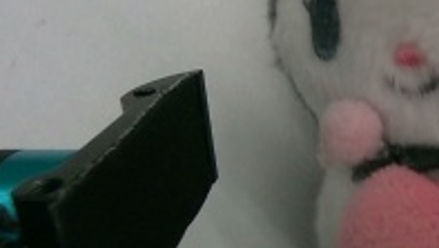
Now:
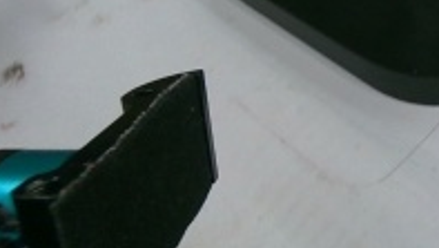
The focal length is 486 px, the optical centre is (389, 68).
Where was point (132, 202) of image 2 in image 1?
on the gripper
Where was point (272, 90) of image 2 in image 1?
out of view
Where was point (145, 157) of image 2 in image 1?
on the gripper
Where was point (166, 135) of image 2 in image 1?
on the gripper
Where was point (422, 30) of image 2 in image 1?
out of view
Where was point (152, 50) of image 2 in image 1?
out of view
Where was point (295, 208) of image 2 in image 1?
out of view
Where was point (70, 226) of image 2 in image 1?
on the gripper
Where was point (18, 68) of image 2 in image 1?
out of view
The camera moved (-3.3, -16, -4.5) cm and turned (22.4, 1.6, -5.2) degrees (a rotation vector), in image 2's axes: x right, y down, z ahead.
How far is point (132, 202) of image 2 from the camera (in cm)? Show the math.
In image 1: it moves with the camera, so can't triangulate
Depth: about 6.8 cm
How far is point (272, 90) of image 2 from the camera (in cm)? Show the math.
In image 1: out of view, so can't triangulate
Depth: about 33.3 cm
